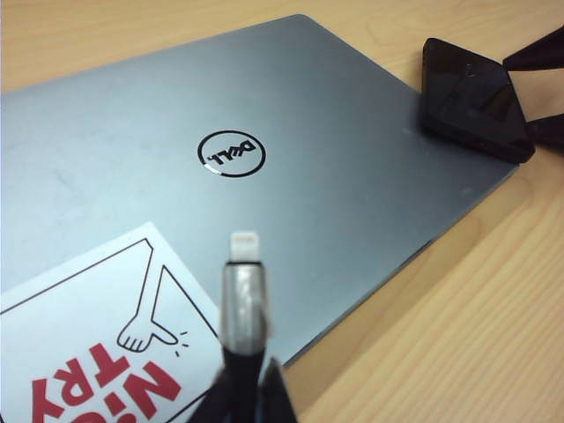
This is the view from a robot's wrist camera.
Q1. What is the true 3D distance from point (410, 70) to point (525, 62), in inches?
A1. 4.2 in

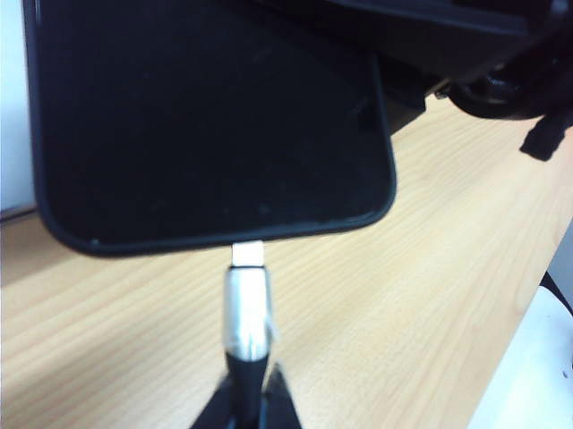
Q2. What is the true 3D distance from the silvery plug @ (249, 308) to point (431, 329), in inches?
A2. 8.0 in

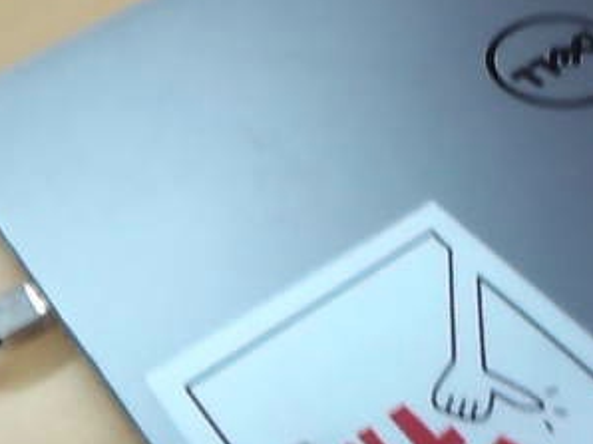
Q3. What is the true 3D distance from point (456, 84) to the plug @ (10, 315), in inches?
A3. 5.7 in

